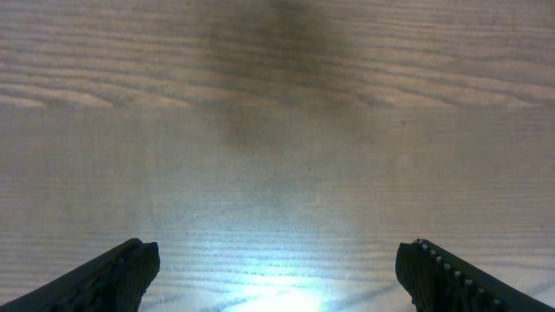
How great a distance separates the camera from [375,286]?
0.929 ft

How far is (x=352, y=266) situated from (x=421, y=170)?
4.78 inches

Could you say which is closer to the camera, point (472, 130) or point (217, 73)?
point (217, 73)

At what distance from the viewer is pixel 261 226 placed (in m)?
0.28

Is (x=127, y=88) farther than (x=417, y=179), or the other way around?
(x=417, y=179)

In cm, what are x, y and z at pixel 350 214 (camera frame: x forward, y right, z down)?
(28.3, 7.2, 5.8)

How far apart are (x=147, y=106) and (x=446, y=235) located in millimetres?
328

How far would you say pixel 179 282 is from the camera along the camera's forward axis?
0.878 feet

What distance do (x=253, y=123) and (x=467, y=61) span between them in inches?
9.43

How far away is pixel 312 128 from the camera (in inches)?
11.14

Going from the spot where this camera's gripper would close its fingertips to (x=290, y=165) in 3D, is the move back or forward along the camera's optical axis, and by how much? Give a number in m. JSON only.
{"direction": "forward", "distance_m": 0.185}

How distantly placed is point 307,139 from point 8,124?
28.1 centimetres

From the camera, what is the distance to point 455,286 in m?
0.07

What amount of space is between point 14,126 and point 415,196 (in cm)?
39.5

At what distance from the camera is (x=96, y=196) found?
0.26m

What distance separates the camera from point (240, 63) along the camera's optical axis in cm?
27.9

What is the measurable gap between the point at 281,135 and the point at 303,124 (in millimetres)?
25

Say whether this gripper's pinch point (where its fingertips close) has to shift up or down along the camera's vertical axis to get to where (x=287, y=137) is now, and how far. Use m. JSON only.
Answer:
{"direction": "up", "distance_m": 0.053}

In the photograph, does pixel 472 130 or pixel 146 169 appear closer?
pixel 146 169

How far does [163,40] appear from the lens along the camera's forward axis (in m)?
0.27

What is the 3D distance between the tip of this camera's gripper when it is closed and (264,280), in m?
0.20

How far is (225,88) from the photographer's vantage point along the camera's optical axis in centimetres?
27.7

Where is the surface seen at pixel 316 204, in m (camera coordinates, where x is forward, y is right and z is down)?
(0.281, 0.036, 0.047)

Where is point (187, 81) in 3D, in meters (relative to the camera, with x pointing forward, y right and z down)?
(0.274, -0.090, -0.074)

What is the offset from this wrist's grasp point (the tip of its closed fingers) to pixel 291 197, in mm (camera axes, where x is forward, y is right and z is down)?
(184, 13, 6)
